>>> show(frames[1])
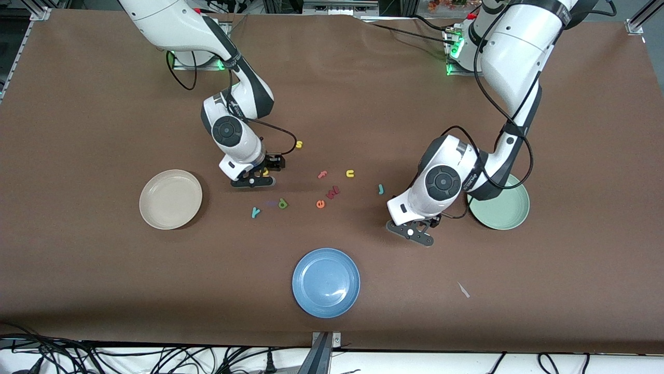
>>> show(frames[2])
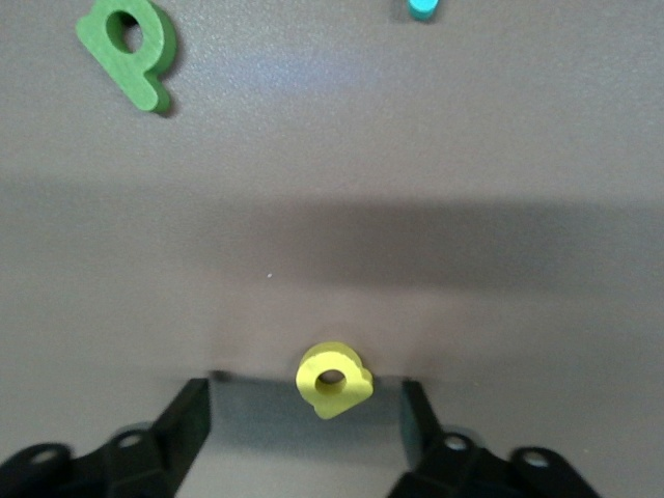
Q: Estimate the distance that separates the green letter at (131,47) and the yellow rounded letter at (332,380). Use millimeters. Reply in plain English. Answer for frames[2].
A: They're about 134 mm apart.
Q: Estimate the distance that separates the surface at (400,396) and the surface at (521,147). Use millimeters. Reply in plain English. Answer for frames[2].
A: Around 99 mm.
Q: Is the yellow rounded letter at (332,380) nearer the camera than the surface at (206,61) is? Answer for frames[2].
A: Nope.
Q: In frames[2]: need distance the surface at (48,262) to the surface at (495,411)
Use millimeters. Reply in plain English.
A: Roughly 178 mm.
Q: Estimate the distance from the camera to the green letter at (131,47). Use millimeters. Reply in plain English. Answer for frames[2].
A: Its depth is about 128 mm.
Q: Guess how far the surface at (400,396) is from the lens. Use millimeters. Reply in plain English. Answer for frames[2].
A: Looks like 153 mm.
